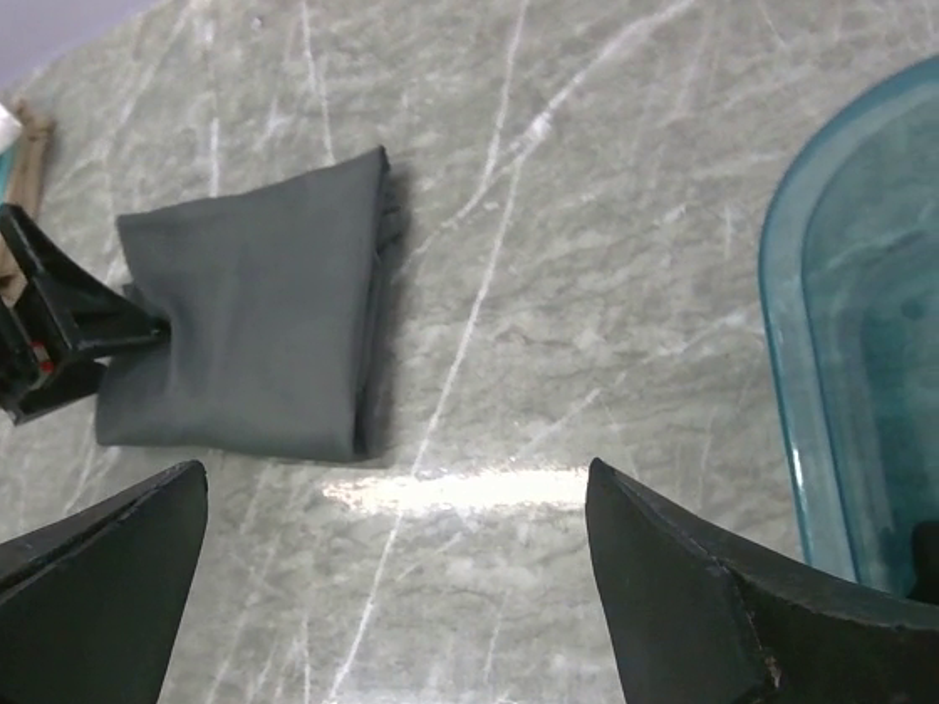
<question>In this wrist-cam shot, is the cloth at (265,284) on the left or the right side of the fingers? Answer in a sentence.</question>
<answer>To reach the cloth at (265,284), the hand has to go left.</answer>
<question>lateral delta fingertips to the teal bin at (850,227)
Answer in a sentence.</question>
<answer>The left-right offset of the teal bin at (850,227) with respect to the end effector is 0.181 metres right.</answer>
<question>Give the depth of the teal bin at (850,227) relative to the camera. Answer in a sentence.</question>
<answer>The z-distance from the camera to the teal bin at (850,227) is 0.265 metres.</answer>
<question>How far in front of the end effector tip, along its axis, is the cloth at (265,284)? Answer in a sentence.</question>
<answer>Along the tool axis, the cloth at (265,284) sits beyond the tool tip by 0.253 metres.</answer>
